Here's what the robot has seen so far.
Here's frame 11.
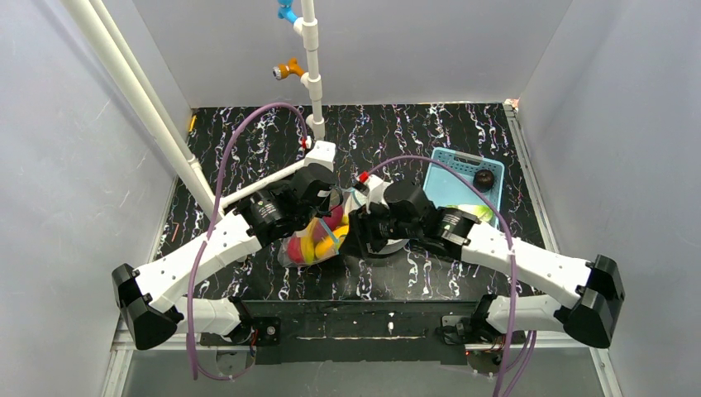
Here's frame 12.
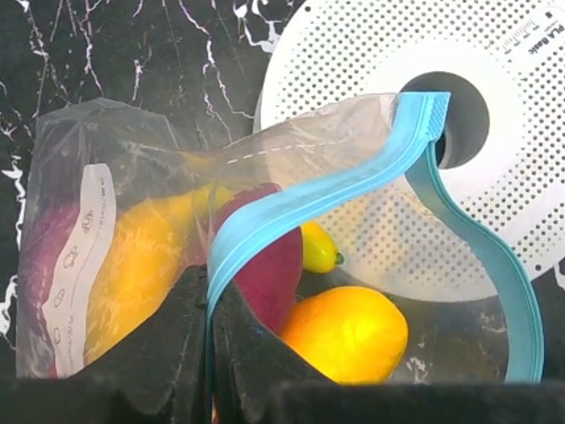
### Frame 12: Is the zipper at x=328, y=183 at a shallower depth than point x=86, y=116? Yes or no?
Yes

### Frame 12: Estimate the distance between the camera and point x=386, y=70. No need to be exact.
Point x=386, y=70 lies at roughly 322 mm from the camera.

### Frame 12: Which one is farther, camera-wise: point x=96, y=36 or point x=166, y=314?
For point x=96, y=36 versus point x=166, y=314, the deeper object is point x=96, y=36.

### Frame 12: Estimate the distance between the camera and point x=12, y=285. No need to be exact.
As far as I can tell, point x=12, y=285 is 351 mm from the camera.

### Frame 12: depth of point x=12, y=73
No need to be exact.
Relative to the camera, point x=12, y=73 sits at a depth of 360 mm.

